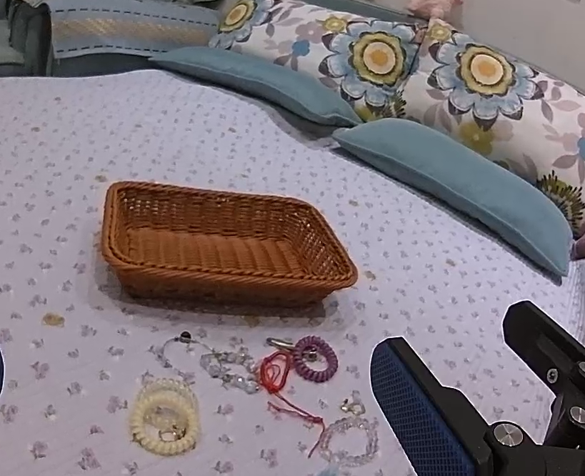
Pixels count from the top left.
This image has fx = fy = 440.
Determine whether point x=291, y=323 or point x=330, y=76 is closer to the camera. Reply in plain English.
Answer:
Point x=291, y=323, it seems.
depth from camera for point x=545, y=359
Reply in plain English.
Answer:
It's 134mm away.
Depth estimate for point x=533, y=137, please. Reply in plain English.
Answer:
It's roughly 986mm from the lens.
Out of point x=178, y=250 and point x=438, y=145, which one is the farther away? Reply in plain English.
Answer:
Probably point x=438, y=145.
